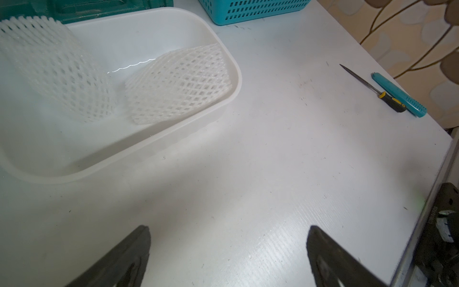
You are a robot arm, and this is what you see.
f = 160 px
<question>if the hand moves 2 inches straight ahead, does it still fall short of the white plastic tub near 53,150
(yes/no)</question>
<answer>yes</answer>
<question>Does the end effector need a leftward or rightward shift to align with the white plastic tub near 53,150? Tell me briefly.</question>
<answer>It's left for the white plastic tub near 53,150.</answer>
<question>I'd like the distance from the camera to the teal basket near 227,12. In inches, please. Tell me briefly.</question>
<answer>Maybe 12.0 inches.</answer>
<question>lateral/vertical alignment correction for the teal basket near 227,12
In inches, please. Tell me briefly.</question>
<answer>Just 0.1 inches to the left and 6.2 inches up.</answer>
